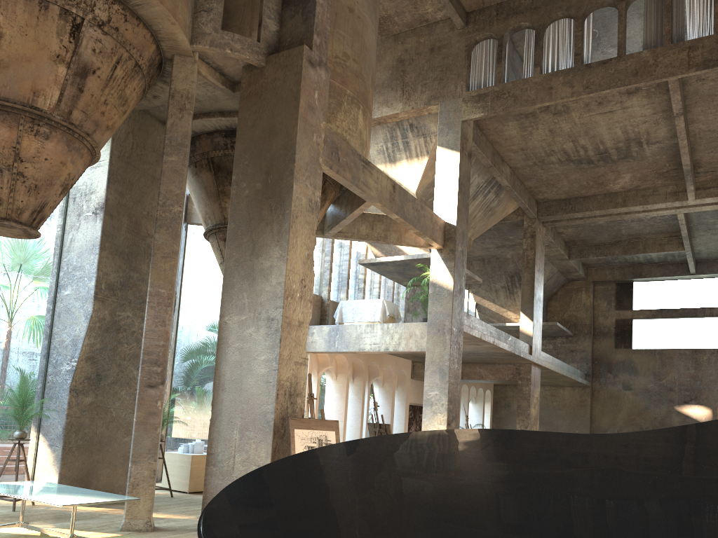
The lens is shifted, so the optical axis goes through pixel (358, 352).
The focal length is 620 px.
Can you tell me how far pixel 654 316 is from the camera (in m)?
27.3

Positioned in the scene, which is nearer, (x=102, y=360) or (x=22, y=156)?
(x=22, y=156)

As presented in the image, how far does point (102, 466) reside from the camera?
9.96 metres

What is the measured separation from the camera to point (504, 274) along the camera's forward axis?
26.4 m

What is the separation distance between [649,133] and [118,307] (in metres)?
13.6

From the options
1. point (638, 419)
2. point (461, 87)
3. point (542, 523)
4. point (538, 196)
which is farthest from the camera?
point (638, 419)

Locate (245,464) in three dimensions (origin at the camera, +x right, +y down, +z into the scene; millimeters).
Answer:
(-1429, 1421, 7774)

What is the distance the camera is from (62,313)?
32.2ft

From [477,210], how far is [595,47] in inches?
246

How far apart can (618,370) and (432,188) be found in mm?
15349

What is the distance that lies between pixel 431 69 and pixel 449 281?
215 inches

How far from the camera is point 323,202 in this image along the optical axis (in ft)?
38.4

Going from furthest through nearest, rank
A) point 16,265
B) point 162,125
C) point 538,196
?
point 16,265 → point 538,196 → point 162,125

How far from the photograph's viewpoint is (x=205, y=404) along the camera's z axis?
170 ft

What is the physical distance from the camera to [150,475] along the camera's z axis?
7802 mm

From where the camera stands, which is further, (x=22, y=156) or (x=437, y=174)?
(x=437, y=174)

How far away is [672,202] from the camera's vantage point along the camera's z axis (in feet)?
61.6

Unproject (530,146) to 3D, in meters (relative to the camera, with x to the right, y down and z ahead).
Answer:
(4.71, -5.65, 16.92)

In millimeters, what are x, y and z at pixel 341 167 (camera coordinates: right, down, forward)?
(-307, -3181, 10575)

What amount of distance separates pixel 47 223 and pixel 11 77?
1648 inches

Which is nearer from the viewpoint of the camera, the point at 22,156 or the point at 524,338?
the point at 22,156

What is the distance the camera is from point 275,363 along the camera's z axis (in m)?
7.74

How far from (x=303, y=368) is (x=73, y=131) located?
410cm
